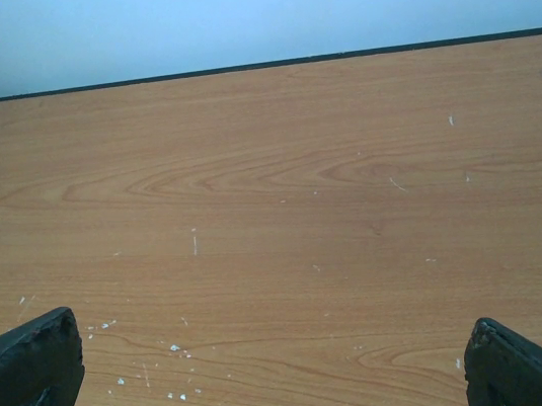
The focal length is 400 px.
By my estimate, the spot at (x=505, y=90) is 17 in from the camera.
The scene depth at the spot at (x=343, y=35) is 22 in.
The distance from the camera to the spot at (x=416, y=219) is 15 in.
The distance from the spot at (x=129, y=385) to the spot at (x=136, y=207) is 8 in.
The spot at (x=136, y=207) is more remote from the camera than the spot at (x=230, y=262) by 3 in.
The camera sees the spot at (x=129, y=385) at a depth of 14 in.
From the viewpoint of this photo, the spot at (x=180, y=0) is 21 in away.
The estimated distance from the spot at (x=416, y=219) to the spot at (x=230, y=262) is 7 in.
